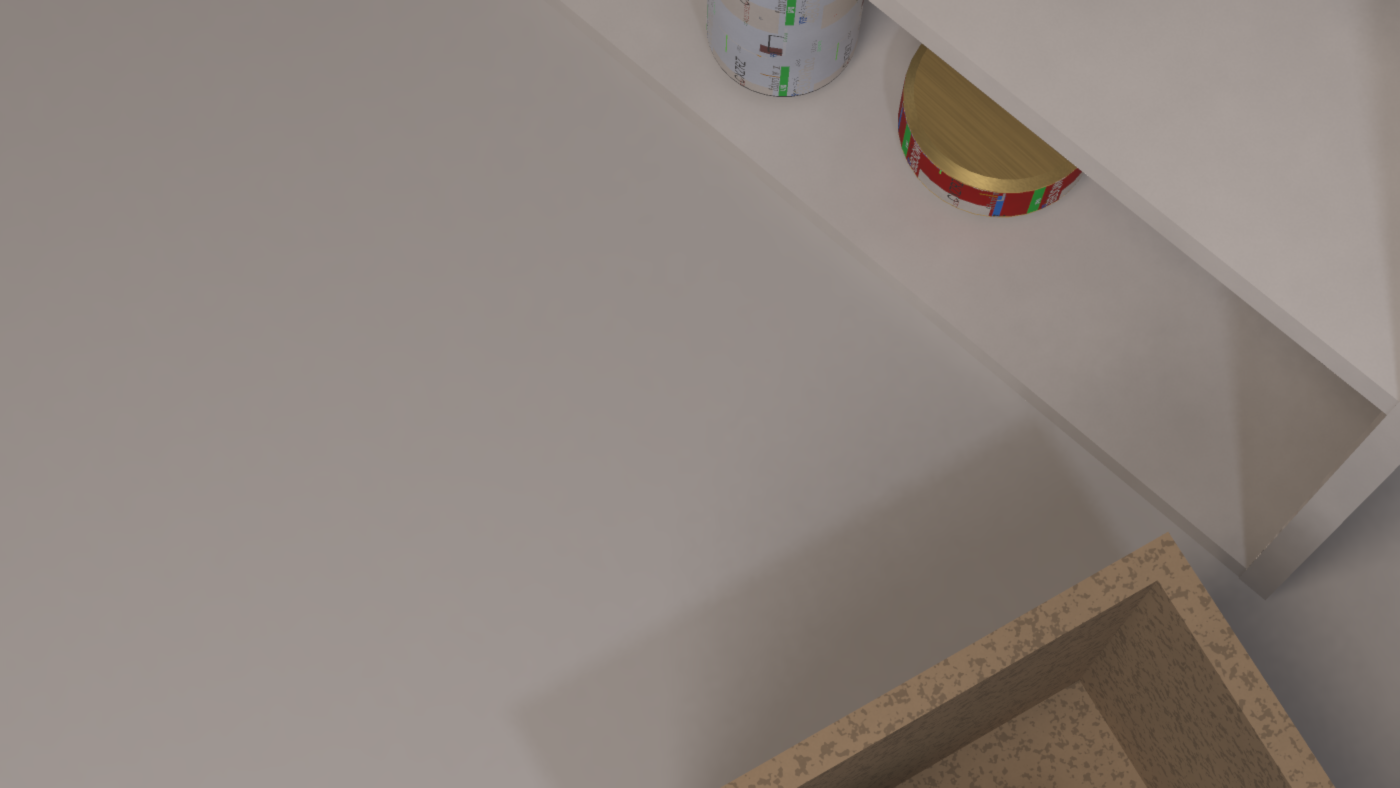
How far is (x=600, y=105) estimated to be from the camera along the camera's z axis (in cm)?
105.7

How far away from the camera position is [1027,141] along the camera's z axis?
3.282 ft

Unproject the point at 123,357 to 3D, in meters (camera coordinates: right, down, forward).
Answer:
(-0.243, -0.015, 1.019)

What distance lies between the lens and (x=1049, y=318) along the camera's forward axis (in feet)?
3.324

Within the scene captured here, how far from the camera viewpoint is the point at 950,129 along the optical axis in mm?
1002

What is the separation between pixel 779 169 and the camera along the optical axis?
1.033 metres

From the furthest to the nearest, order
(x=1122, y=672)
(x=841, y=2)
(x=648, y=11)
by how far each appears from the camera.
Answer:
(x=648, y=11) → (x=841, y=2) → (x=1122, y=672)

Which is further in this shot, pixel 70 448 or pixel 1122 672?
pixel 70 448

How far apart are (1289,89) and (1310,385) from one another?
0.228 metres

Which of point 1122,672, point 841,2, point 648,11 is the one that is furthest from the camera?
point 648,11

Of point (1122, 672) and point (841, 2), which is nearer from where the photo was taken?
point (1122, 672)

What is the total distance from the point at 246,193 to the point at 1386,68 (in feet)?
1.592

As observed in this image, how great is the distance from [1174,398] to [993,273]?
0.092 meters

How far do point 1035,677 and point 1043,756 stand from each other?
0.095 meters

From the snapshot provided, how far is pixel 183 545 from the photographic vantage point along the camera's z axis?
99.3 centimetres

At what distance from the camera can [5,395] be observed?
3.323 ft

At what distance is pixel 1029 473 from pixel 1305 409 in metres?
0.117

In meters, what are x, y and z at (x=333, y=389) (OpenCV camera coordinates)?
(-0.154, -0.002, 1.015)

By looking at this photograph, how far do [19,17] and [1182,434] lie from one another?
21.12 inches

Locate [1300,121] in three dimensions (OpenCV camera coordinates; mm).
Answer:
(200, -91, 804)

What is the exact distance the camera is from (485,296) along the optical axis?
1029 millimetres

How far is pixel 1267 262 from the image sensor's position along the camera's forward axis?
0.788 metres

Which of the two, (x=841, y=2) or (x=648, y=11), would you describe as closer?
(x=841, y=2)
